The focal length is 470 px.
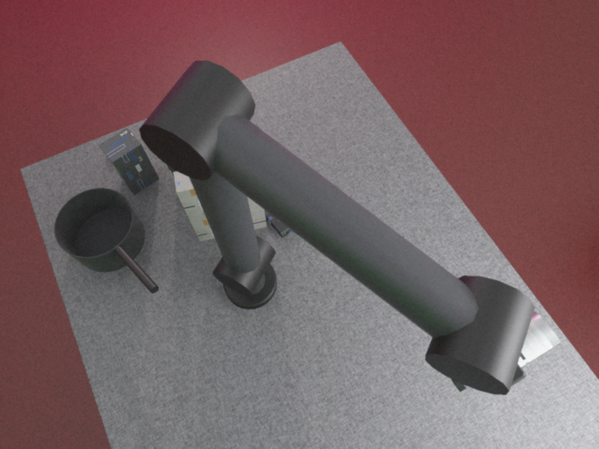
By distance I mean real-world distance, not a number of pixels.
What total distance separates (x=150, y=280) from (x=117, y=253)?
131 mm

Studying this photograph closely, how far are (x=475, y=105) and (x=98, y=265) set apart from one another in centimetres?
204.7

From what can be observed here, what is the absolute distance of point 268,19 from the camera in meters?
2.733

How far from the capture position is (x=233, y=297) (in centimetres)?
121.0

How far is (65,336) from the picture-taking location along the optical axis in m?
1.958

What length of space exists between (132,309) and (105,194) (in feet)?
1.054

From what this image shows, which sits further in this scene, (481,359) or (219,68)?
(219,68)

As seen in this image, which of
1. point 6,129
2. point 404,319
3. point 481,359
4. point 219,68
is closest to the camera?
point 481,359

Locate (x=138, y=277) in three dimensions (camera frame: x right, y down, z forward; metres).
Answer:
(-0.386, 0.127, 1.130)

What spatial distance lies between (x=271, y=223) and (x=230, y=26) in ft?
5.971

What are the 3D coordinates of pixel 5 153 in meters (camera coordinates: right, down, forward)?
(-1.461, -0.356, 2.341)

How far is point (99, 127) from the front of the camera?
240.7cm

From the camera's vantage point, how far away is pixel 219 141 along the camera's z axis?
58.8cm

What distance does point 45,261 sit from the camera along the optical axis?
209.8 centimetres

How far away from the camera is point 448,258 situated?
1293mm

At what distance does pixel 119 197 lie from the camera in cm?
127.8

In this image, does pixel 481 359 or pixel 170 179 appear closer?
pixel 481 359

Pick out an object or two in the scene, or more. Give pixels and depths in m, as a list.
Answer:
- box (129, 161): 1.255 m
- pot (101, 231): 1.322 m
